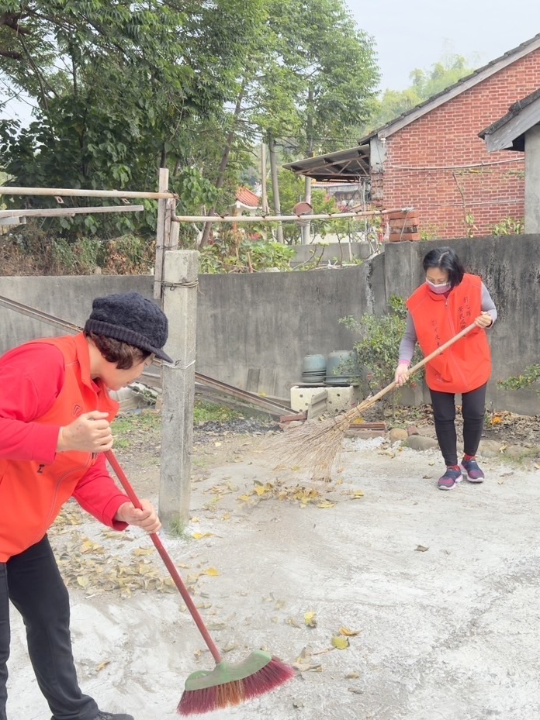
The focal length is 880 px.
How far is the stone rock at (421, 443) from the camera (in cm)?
730.5
